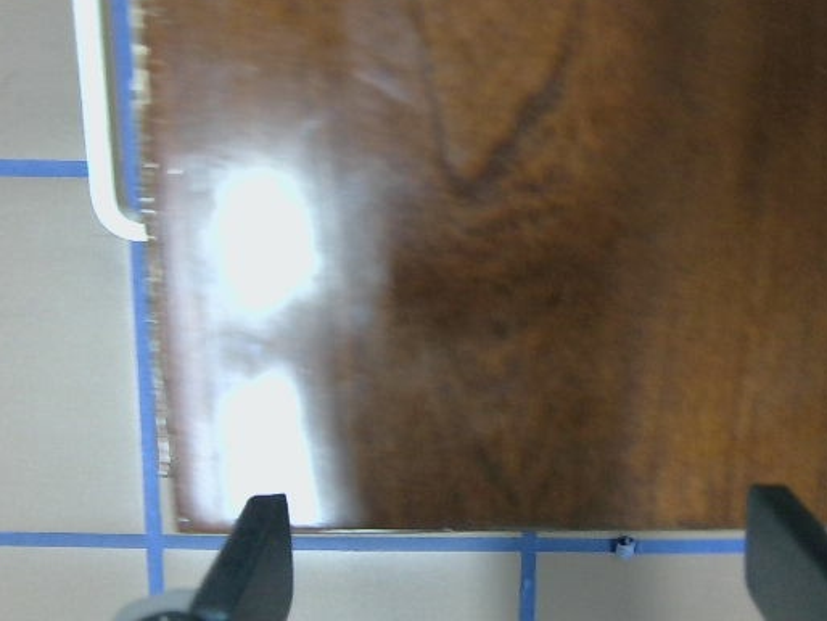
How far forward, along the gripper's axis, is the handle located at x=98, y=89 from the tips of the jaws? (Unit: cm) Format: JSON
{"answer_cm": 13.4}

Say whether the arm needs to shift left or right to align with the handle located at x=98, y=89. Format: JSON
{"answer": "left"}

